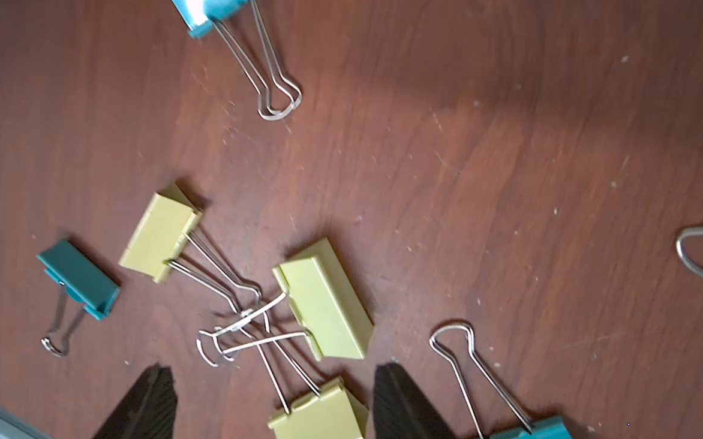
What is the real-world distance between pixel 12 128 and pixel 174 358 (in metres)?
0.178

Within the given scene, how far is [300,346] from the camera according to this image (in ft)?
0.775

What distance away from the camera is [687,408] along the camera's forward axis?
0.705 feet

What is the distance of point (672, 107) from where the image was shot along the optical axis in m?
0.182

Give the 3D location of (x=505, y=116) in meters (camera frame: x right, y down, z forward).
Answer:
(0.066, -0.044, 0.190)

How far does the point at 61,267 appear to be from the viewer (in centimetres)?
22.9

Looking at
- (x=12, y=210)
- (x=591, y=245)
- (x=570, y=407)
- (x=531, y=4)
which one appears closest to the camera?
(x=531, y=4)

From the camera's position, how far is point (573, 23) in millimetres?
177

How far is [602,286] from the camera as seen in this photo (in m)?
0.205

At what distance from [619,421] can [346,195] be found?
0.504 ft

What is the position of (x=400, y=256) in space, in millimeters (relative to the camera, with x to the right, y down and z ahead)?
(22, 16, 214)

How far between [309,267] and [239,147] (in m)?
0.071

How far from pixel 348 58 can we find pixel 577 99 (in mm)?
98

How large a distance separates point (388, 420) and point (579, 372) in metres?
0.151

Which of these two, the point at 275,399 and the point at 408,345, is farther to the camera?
the point at 275,399

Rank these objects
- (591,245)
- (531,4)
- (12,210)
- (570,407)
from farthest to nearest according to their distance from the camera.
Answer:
(12,210) > (570,407) > (591,245) > (531,4)

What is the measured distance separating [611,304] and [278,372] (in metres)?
0.166

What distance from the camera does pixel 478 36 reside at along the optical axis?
183 mm

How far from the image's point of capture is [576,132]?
189 mm

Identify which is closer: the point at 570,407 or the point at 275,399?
the point at 570,407

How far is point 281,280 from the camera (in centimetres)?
21.2

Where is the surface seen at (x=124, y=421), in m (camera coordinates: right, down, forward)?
(-0.043, 0.035, 0.074)

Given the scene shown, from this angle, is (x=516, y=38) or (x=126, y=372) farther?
(x=126, y=372)
